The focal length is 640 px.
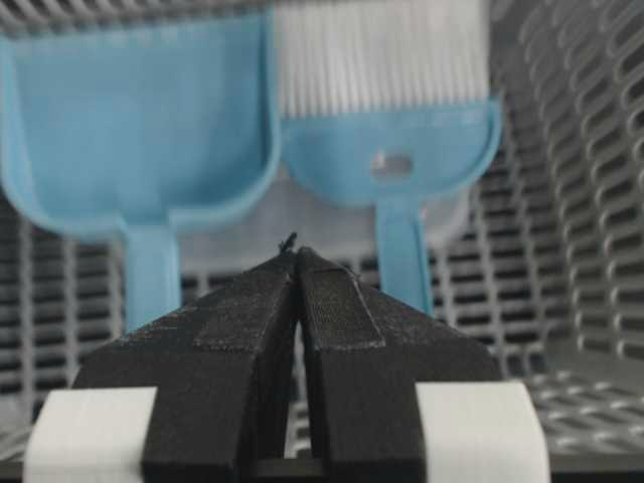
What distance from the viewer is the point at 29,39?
38.9 centimetres

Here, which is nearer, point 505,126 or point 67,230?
point 67,230

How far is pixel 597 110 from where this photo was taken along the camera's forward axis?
1.228ft

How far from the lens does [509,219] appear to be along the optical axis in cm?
43.3

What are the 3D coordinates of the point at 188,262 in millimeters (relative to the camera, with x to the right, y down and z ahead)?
(-66, 13, 346)

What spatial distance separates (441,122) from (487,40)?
0.077 meters

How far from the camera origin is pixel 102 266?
42.0 centimetres

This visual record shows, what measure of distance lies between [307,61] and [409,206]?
113mm

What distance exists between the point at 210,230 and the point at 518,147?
0.231 metres

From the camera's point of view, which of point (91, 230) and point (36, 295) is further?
point (36, 295)

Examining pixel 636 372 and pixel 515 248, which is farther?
pixel 515 248

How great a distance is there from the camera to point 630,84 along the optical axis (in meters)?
0.345

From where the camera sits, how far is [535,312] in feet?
1.367

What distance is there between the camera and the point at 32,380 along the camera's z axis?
40.0cm

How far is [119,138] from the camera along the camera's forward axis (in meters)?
0.373

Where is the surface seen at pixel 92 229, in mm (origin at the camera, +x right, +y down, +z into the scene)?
(-109, -4, 321)

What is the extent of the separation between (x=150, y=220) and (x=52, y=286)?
12.2cm

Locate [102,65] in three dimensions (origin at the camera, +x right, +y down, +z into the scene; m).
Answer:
(-0.126, -0.104, 0.386)

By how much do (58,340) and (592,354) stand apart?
1.079 feet

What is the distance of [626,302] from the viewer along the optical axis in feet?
1.169

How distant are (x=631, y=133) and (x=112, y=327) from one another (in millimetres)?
327
